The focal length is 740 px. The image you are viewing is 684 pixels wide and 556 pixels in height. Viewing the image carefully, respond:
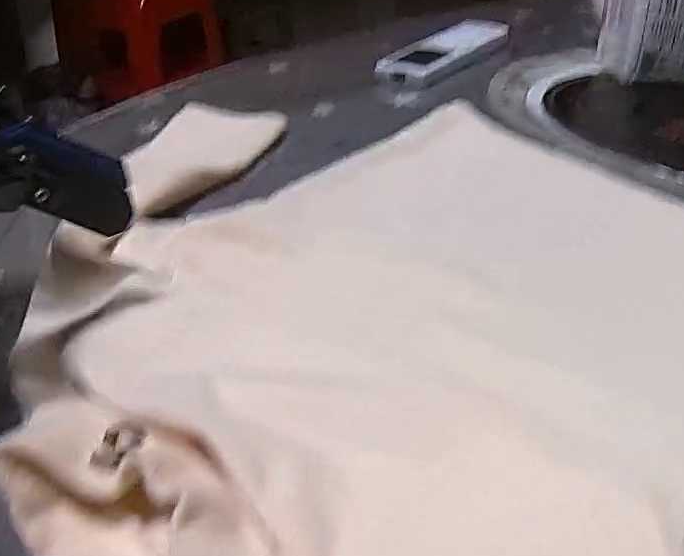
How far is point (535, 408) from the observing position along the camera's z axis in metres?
0.240

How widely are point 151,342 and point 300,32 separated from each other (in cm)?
321.5

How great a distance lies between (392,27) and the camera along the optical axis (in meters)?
0.710

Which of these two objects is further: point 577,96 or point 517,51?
point 517,51

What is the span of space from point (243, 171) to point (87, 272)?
159 mm

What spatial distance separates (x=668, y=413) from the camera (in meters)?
0.236

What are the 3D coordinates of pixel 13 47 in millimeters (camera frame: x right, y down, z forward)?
(-889, -638, 1778)

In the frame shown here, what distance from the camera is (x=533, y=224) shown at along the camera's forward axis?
350 mm

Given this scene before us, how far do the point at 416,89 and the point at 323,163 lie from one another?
0.476 ft

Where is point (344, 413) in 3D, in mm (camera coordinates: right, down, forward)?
(1, 44, 239)

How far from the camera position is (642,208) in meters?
0.361

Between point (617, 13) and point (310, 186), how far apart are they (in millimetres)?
341

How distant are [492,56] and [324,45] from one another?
0.153 m

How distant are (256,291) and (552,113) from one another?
0.971 ft

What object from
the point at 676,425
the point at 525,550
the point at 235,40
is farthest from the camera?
the point at 235,40

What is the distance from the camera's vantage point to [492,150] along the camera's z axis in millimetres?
416

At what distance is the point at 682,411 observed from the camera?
0.772 ft

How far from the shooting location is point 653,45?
1.830 ft

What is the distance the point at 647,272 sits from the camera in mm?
313

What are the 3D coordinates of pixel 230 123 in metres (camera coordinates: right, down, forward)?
(-0.075, -0.101, 0.475)

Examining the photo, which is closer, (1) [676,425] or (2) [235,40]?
(1) [676,425]

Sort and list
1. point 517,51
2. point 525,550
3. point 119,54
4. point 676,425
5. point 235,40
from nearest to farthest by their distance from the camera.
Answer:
point 525,550
point 676,425
point 517,51
point 119,54
point 235,40

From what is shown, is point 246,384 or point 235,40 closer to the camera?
point 246,384
